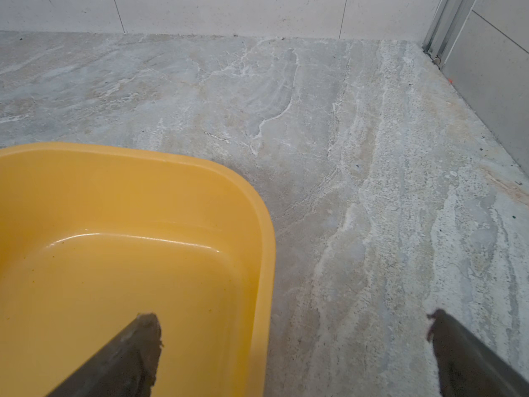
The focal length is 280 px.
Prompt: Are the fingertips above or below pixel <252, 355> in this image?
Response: Above.

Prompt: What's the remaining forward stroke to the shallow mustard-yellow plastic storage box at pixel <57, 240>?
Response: 77 mm.

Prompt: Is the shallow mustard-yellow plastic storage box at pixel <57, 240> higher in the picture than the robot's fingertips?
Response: Yes.

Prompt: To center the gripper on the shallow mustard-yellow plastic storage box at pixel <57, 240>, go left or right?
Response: Left.

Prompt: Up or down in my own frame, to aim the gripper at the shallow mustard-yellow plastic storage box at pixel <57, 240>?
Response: Down.

